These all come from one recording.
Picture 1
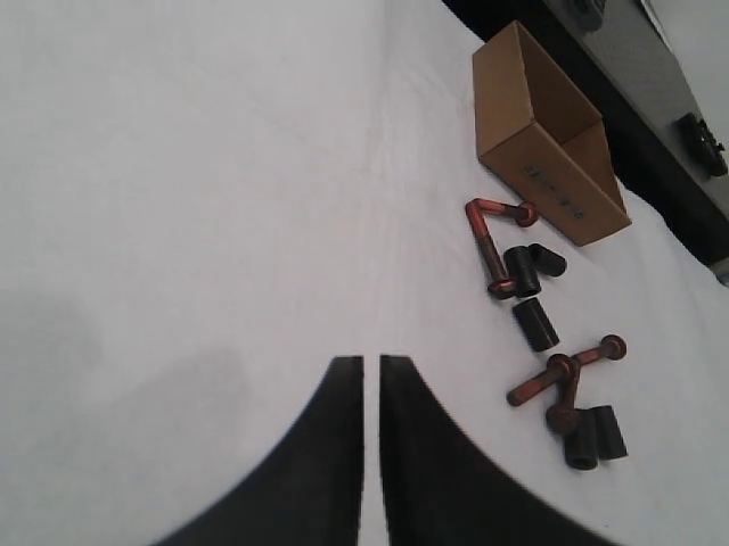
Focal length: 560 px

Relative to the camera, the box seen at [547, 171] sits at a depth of 46.1 cm.
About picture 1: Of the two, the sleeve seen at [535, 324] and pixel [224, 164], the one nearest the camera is pixel [224, 164].
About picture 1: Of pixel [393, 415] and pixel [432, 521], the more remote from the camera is pixel [393, 415].
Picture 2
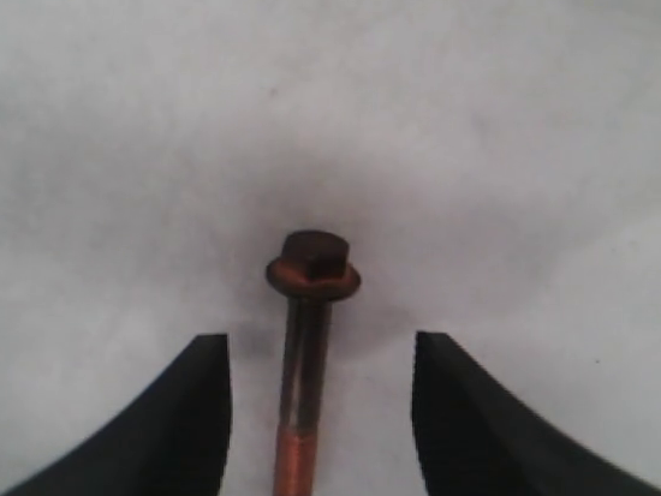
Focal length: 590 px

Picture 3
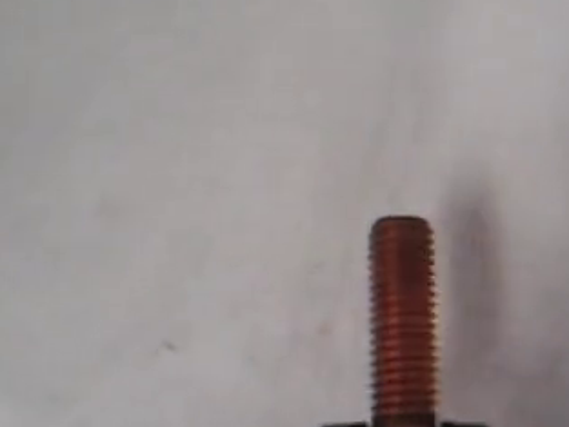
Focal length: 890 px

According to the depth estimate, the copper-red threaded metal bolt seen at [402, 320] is 11.5 cm from the camera.
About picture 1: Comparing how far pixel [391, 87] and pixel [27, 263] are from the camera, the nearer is pixel [27, 263].
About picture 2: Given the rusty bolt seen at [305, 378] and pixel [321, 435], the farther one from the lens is pixel [321, 435].
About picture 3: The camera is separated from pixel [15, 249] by 19.7 cm.
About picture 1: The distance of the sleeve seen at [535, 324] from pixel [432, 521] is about 34.0 cm.
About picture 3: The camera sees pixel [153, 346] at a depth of 18.6 cm.
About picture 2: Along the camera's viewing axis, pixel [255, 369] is 16.3 cm out.
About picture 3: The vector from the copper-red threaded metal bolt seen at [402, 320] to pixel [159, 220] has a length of 8.1 cm.
